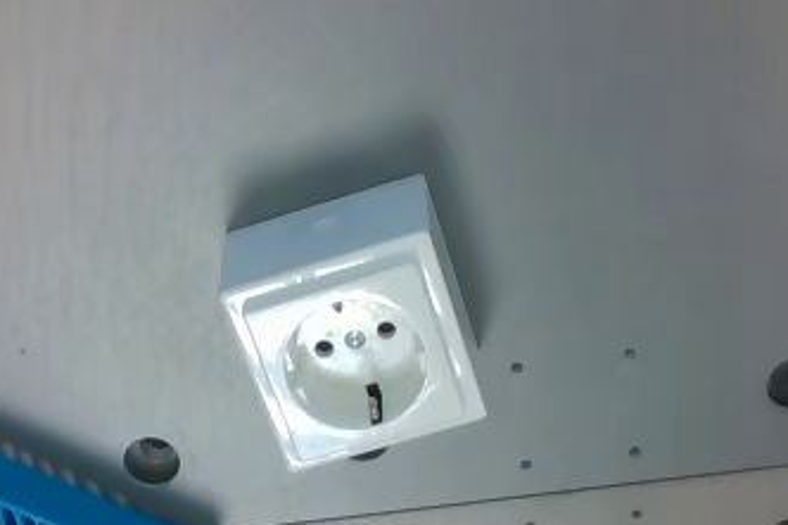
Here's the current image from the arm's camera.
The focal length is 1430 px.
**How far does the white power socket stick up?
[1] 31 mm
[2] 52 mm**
2

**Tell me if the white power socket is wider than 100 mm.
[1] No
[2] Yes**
1

